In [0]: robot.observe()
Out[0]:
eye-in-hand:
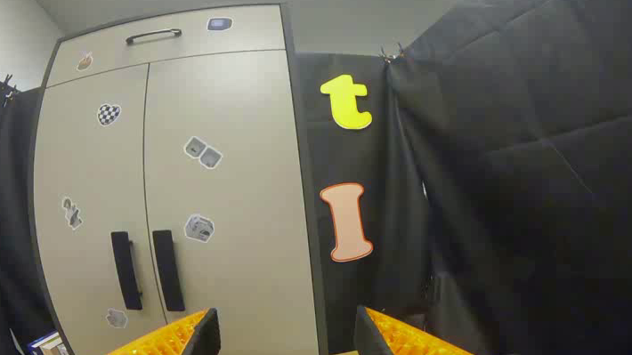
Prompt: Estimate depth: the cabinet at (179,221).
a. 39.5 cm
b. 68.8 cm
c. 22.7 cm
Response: a

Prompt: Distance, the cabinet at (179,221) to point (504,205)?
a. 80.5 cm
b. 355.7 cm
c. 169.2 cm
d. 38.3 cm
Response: a

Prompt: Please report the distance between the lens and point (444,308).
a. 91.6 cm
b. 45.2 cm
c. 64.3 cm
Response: a

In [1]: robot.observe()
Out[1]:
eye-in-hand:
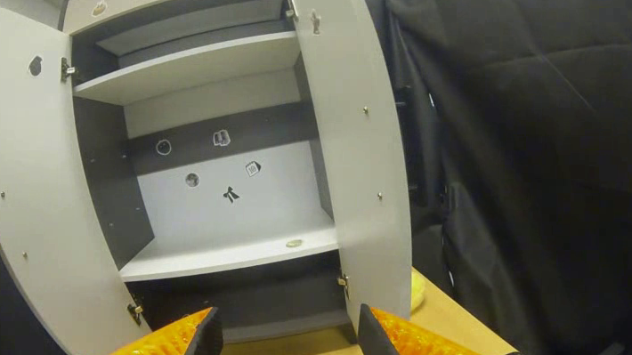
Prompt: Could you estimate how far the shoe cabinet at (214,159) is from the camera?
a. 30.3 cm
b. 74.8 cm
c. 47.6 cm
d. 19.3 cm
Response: b

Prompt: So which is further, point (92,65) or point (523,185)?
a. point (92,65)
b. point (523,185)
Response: b

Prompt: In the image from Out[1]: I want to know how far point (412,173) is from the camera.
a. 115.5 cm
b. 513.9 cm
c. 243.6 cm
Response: a

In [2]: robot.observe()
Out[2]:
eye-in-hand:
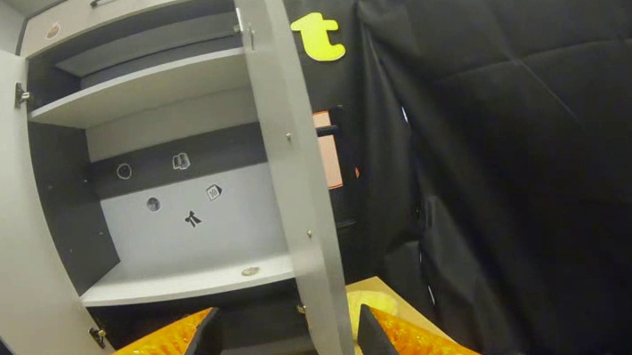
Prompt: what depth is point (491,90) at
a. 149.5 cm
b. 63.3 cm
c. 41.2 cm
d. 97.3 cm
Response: b

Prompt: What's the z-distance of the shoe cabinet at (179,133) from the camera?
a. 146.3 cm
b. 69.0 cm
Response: b

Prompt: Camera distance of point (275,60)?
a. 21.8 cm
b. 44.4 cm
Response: a

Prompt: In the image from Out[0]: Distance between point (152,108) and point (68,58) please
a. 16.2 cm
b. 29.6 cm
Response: b

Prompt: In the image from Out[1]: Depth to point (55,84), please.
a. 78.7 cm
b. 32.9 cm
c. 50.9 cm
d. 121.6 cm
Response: b

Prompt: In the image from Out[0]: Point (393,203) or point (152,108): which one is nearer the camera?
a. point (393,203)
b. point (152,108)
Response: b

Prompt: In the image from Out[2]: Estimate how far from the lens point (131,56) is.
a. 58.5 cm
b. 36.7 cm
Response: a

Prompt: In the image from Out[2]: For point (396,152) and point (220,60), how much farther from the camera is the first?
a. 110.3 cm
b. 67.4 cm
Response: b

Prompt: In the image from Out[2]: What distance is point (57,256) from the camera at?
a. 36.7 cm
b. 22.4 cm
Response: a

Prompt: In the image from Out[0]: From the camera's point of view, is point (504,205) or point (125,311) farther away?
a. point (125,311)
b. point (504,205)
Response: b

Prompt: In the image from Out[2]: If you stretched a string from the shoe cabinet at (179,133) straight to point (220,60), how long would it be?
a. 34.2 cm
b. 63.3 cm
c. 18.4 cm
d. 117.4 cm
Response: a

